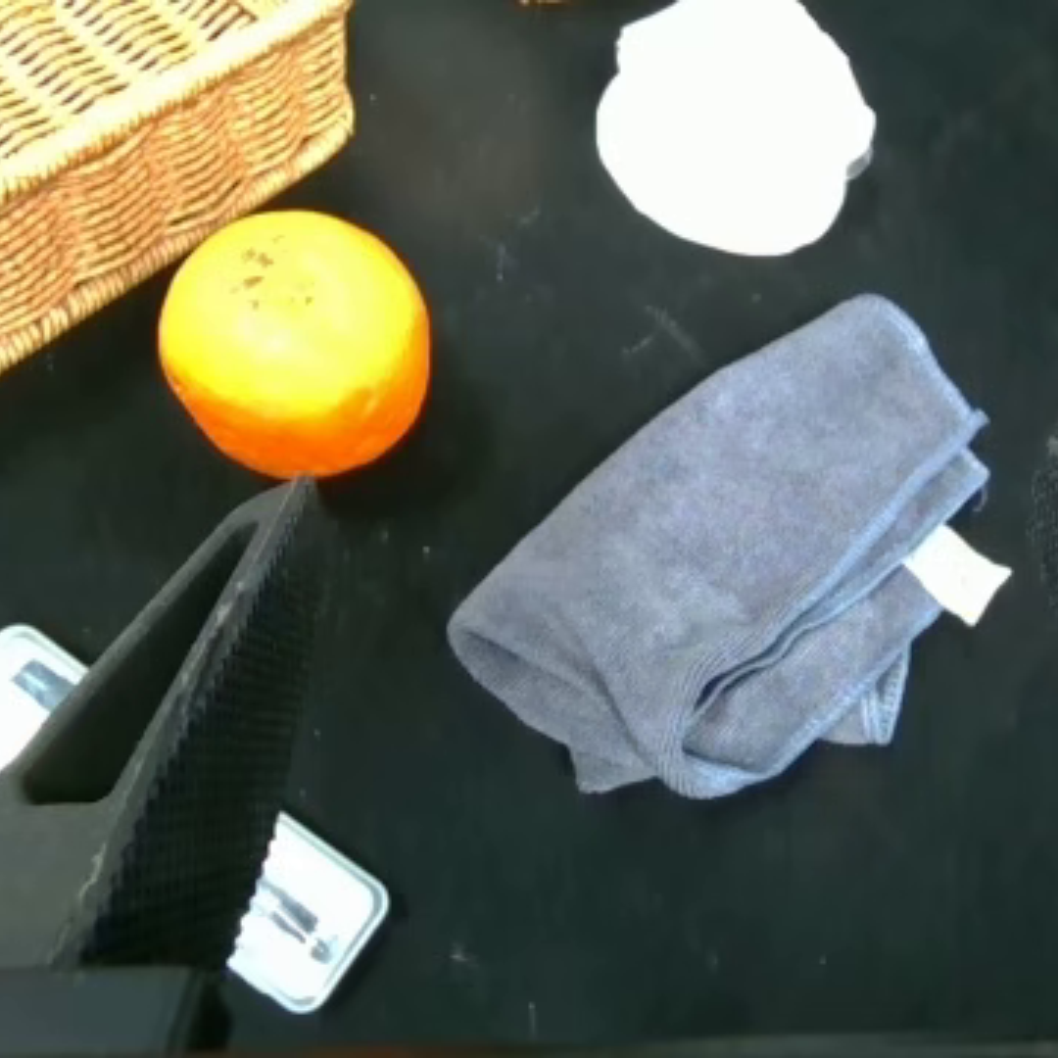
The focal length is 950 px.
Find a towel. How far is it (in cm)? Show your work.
Location: (739, 559)
Endpoints: (635, 434), (892, 728)
Span in pixels = √((892 − 635)² + (728 − 434)²) = 390 px
Actual span ≈ 12.0 cm
Depth = focal length × actual span ÷ span in pixels = 950 × 12.0 ÷ 390 = 29.2 cm
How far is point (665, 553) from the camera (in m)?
0.283
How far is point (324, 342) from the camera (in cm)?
23.5
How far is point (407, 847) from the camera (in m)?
0.255
